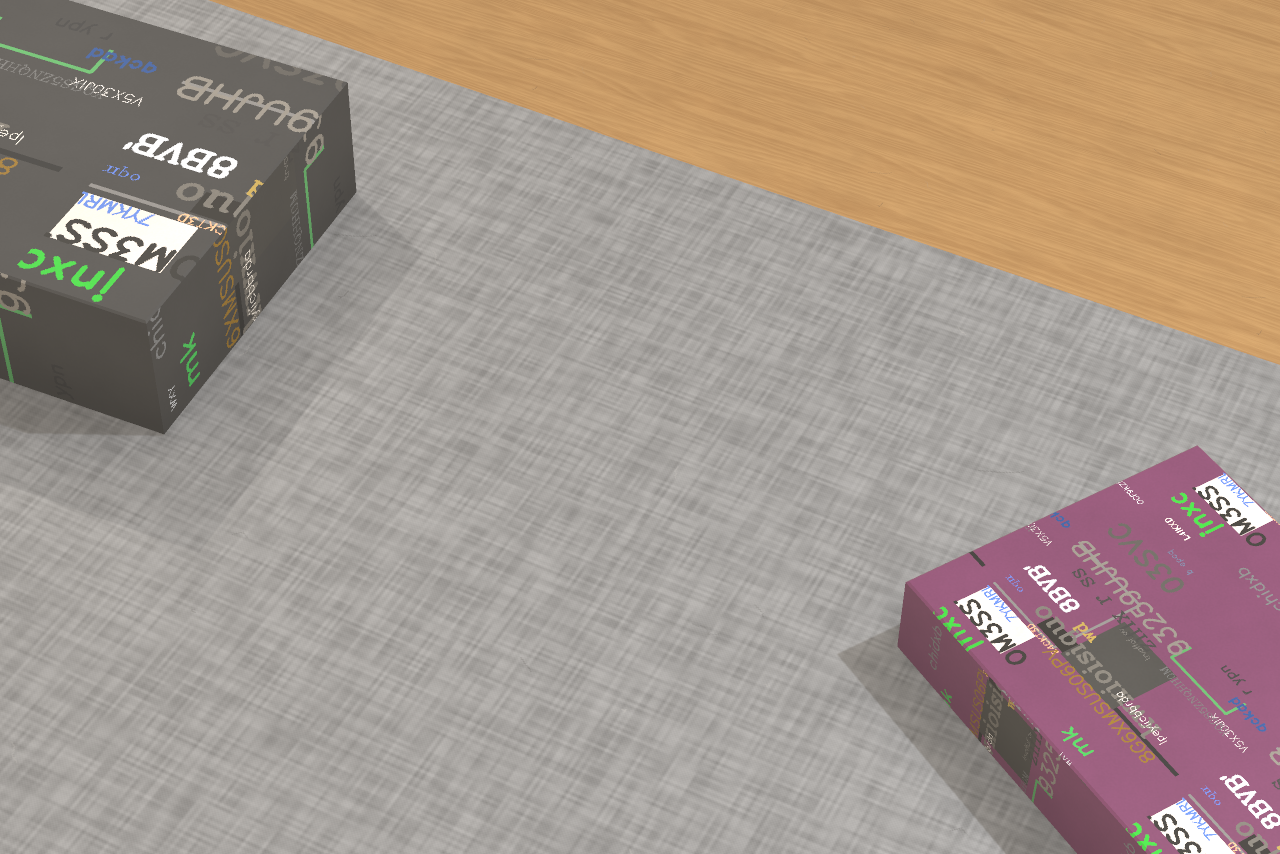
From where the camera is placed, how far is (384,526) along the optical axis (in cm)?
96.9

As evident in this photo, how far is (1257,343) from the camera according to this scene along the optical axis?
2.199m

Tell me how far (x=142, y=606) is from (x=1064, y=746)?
1.063ft

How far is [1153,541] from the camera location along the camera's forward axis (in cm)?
92.1

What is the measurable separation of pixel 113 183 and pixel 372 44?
1474 mm

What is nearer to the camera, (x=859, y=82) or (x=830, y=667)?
(x=830, y=667)

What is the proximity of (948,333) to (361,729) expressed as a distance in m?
0.291

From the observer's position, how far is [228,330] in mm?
1024

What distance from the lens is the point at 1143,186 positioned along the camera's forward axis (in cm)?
233.6

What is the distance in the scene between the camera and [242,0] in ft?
8.220

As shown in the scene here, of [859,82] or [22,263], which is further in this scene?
[859,82]

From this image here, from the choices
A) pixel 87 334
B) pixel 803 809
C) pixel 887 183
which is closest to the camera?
pixel 803 809

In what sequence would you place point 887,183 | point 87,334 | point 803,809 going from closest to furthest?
point 803,809
point 87,334
point 887,183

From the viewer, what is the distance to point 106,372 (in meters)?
0.988

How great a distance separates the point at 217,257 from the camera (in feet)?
3.267

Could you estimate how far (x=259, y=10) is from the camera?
249.5cm

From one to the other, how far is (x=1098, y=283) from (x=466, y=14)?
65.5 cm

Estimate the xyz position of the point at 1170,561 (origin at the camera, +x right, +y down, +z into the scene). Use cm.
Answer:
(18.1, 4.6, 91.5)

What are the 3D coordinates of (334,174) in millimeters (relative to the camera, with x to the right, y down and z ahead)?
(-122, -101, 1072)

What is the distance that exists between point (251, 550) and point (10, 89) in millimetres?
225

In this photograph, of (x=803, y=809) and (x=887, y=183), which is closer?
(x=803, y=809)

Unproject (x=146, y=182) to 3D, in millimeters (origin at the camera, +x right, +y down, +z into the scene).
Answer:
(-186, -92, 1012)

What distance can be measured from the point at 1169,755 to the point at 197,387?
39.0cm
